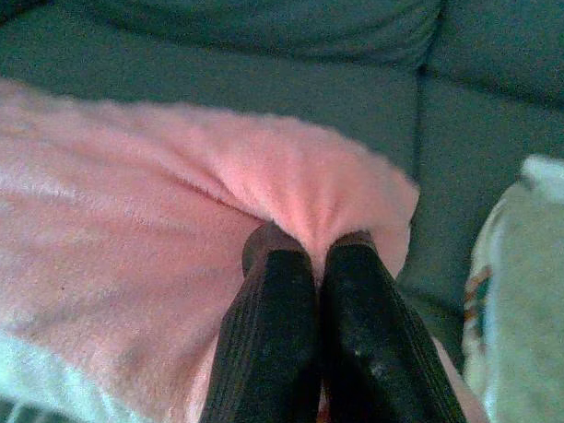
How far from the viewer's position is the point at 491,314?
23.1 cm

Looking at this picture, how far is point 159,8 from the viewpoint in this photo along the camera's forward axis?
1.299ft

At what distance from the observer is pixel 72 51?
0.392m

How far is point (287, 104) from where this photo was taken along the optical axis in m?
0.362

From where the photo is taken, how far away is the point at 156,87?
0.369 meters

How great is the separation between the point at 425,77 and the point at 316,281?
0.401m

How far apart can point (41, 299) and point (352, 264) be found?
8.3 centimetres

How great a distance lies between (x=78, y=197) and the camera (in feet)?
0.377

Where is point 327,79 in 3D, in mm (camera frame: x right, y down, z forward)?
(47, -137, 383)

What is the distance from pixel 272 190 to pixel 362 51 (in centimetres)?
36.7

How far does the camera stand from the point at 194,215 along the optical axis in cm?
11.0

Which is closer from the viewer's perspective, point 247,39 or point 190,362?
point 190,362

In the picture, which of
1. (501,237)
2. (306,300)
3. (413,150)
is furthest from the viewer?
(413,150)

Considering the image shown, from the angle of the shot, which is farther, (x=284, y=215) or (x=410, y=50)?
(x=410, y=50)

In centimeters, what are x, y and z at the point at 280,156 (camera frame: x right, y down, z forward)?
(0.0, -1.5, 9.9)

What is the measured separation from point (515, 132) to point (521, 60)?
0.282ft

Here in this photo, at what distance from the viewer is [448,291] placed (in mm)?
271

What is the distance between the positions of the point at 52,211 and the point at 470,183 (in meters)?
0.309

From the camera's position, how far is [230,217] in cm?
10.6

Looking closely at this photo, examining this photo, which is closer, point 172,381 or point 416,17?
point 172,381

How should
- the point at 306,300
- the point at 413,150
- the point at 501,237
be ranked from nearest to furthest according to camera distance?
the point at 306,300 → the point at 501,237 → the point at 413,150

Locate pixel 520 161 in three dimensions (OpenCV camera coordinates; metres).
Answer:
(0.211, -0.044, 0.328)

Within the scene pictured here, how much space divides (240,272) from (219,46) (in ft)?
1.240
